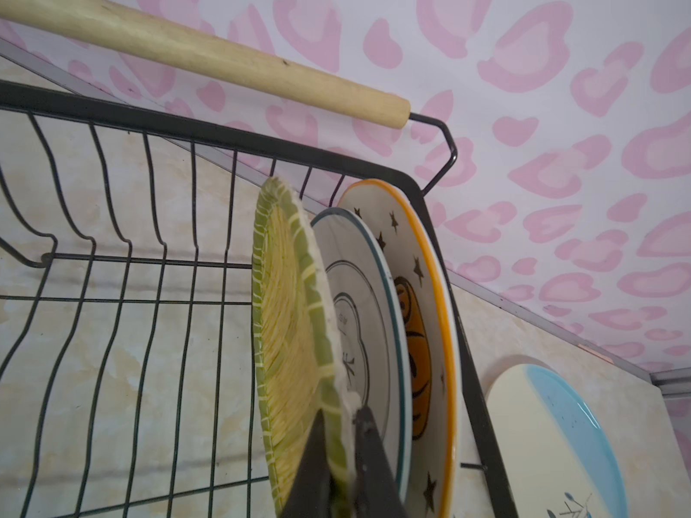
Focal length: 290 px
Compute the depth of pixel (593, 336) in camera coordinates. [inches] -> 19.3in
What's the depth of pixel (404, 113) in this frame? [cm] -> 19.3cm
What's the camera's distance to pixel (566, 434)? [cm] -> 36.6cm
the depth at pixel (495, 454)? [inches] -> 6.4in
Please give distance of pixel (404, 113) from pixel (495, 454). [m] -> 0.200m
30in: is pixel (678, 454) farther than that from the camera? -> no
